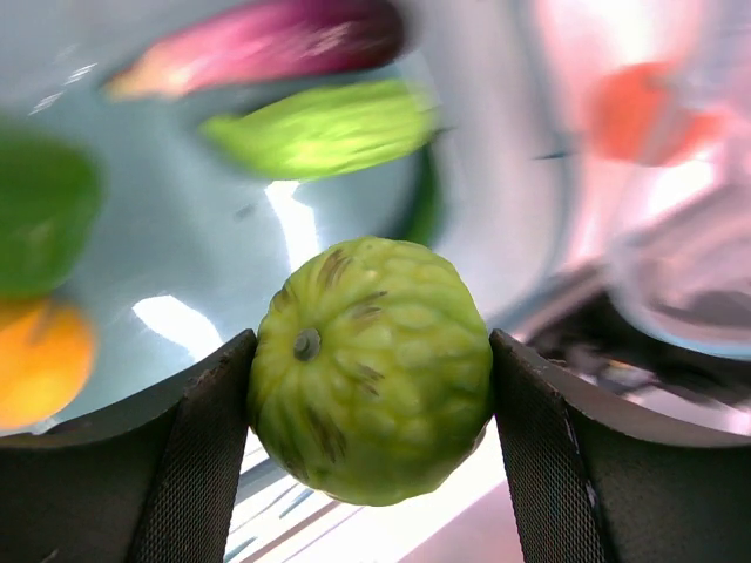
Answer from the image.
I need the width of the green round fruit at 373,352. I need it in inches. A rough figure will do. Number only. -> 3
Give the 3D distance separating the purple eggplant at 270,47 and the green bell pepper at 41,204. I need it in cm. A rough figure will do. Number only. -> 13
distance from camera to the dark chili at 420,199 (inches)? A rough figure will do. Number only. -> 13
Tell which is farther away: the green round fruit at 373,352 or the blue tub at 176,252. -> blue tub
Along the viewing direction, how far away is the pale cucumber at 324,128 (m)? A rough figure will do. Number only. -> 0.25
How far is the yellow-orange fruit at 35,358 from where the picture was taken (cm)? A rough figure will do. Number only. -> 19
